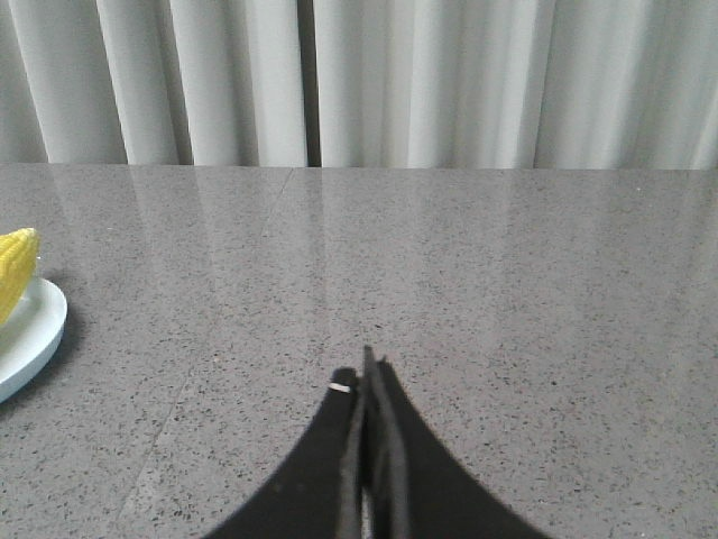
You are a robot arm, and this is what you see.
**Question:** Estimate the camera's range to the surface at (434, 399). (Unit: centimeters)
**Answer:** 34.2 centimeters

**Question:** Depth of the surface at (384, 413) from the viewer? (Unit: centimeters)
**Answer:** 9.1 centimeters

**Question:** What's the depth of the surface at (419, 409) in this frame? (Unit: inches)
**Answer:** 13.2 inches

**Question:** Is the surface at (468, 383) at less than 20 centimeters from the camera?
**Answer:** no

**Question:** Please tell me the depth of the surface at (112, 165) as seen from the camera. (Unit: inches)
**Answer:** 29.2 inches

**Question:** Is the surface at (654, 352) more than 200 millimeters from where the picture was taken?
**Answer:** yes

